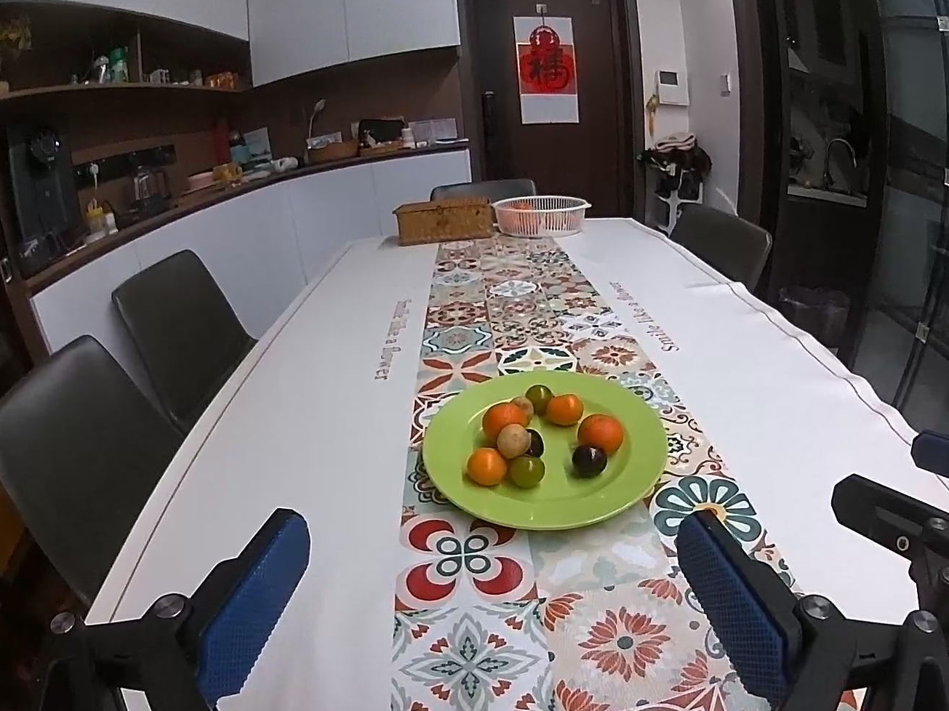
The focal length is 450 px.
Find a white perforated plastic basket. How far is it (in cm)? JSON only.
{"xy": [532, 218], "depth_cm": 107.4}
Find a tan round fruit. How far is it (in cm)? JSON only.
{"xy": [512, 441], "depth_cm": 35.8}
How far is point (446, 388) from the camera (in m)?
0.52
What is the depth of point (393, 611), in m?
0.28
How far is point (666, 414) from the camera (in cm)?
44.2
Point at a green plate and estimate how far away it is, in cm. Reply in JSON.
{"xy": [564, 500], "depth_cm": 34.2}
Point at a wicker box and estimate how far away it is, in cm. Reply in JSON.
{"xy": [467, 218], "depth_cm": 111.7}
